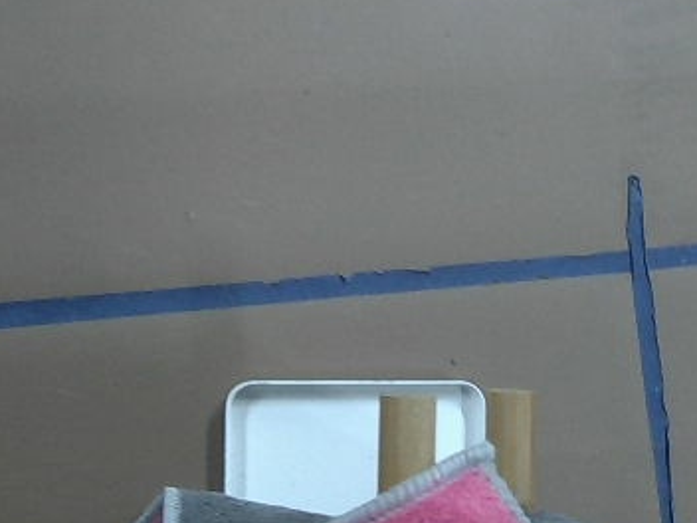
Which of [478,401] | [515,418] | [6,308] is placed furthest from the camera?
[478,401]

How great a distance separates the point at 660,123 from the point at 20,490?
315mm

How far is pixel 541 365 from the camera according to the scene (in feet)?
1.30

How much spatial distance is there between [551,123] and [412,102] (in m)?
0.06

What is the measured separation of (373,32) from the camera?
39.8 cm

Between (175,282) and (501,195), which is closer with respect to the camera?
(175,282)

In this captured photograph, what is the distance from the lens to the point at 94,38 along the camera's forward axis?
371 mm

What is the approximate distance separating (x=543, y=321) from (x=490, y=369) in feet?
0.11

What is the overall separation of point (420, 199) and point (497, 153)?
0.04 m

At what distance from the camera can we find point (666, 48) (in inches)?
16.91

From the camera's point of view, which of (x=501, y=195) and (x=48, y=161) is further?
(x=501, y=195)

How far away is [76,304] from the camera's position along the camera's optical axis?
356 millimetres

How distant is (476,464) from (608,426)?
0.18 m

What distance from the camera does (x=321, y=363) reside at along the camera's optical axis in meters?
0.37

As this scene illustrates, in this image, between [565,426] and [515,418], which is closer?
[515,418]

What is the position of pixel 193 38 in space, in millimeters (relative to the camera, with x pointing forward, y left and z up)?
(380, 63, 90)

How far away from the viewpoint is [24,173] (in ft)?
1.18

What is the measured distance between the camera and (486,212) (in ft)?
1.31

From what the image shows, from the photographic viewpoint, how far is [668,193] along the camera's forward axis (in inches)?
16.54

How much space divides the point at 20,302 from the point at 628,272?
257 millimetres

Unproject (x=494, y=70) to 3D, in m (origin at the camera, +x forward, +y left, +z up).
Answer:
(0.409, -0.064, 0.083)

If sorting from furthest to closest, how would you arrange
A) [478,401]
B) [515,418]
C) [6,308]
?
[478,401], [6,308], [515,418]

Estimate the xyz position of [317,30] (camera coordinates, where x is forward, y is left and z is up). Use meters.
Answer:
(0.392, 0.013, 0.096)
